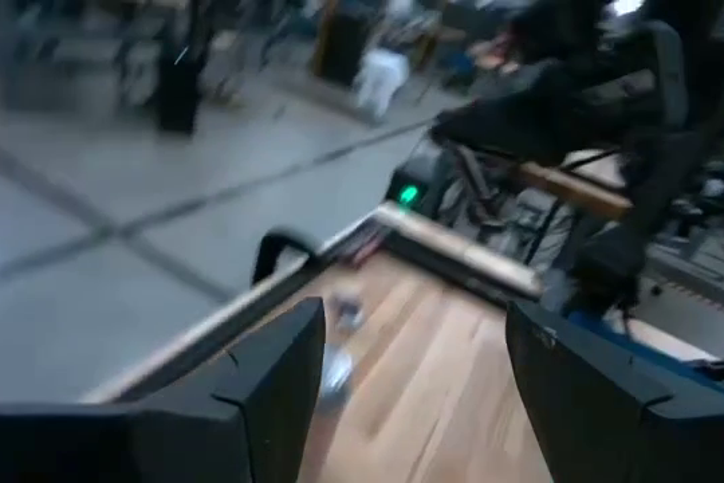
* **range to the silver drink can located at column 338, row 366 from gripper tips (mm):** 227
